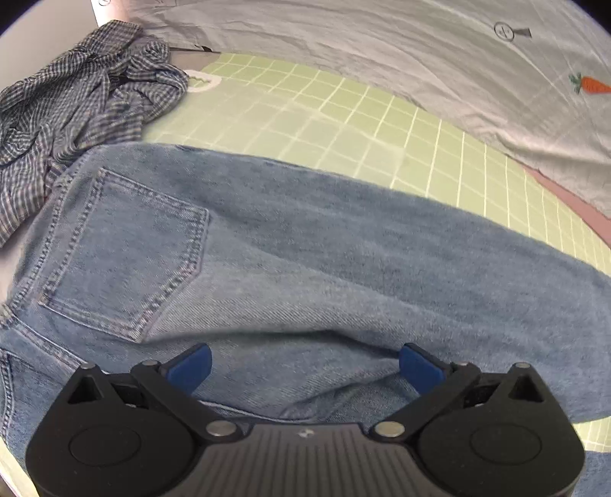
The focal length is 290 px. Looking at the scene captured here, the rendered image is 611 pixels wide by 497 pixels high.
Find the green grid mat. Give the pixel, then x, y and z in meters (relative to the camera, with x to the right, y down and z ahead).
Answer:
(344, 115), at (0.047, -0.199, 0.307)

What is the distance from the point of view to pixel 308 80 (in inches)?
13.14

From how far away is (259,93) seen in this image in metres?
0.313

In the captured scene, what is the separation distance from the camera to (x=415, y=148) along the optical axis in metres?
0.296

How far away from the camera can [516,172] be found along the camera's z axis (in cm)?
31.2

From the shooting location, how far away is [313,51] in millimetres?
333

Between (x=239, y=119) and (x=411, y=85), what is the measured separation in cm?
24.8

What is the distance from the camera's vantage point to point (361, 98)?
0.327m

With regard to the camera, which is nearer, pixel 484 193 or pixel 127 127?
pixel 127 127

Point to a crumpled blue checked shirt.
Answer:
[76, 99]

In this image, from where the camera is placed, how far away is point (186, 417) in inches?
2.45

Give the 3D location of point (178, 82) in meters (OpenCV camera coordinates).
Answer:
(-0.174, -0.267, 0.294)

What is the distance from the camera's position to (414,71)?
0.305m

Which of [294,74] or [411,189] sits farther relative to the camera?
[294,74]

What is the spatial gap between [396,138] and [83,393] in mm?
359

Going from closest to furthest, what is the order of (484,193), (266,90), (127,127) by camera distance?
(127,127)
(484,193)
(266,90)

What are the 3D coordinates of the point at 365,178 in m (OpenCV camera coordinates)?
(0.059, -0.099, 0.267)

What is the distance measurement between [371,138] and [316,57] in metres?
0.190

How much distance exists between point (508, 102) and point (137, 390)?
48.0 cm
